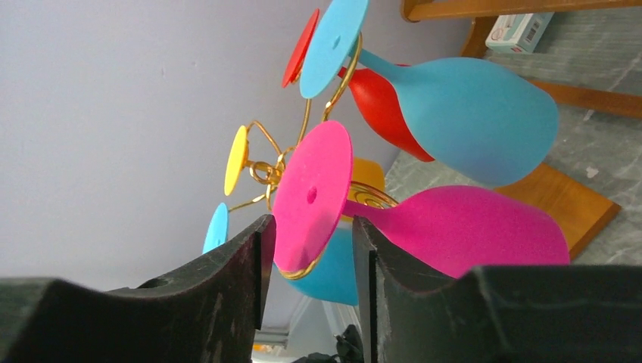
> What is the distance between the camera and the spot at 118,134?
approx. 0.539 meters
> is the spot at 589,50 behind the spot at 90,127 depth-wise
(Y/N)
N
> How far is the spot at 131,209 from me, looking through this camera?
approx. 0.609 meters
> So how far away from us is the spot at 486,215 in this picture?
approx. 0.185 meters
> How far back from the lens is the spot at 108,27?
approx. 0.463 meters
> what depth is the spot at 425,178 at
approx. 0.582 meters
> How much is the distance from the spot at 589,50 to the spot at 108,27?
approx. 0.635 meters
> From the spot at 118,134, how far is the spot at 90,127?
approx. 0.041 meters
